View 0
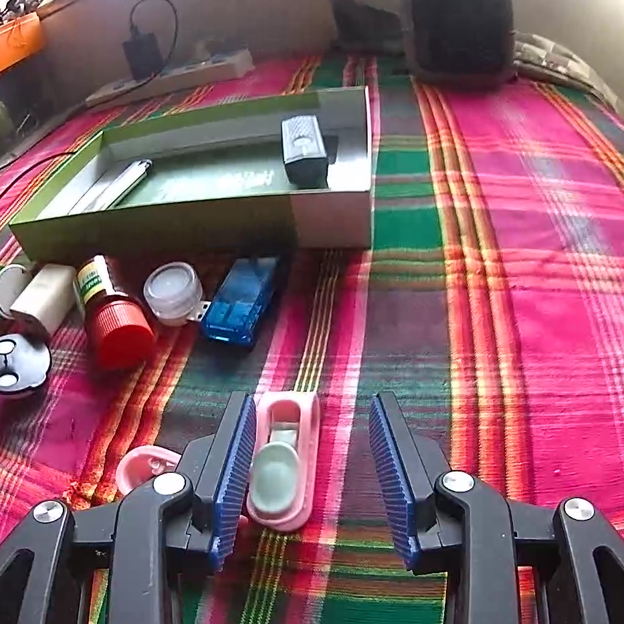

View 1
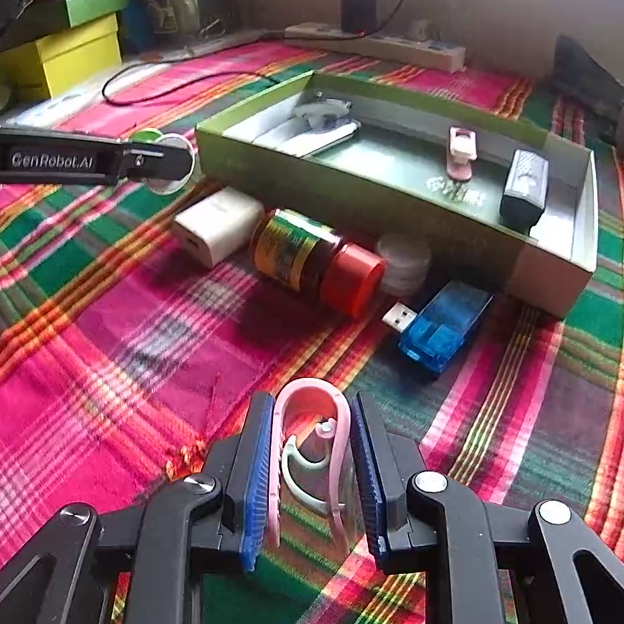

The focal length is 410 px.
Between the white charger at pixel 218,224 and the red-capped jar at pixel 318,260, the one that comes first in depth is the red-capped jar.
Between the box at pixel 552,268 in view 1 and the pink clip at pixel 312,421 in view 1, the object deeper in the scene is the box.
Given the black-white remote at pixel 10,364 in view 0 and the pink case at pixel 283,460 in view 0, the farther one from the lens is the black-white remote.
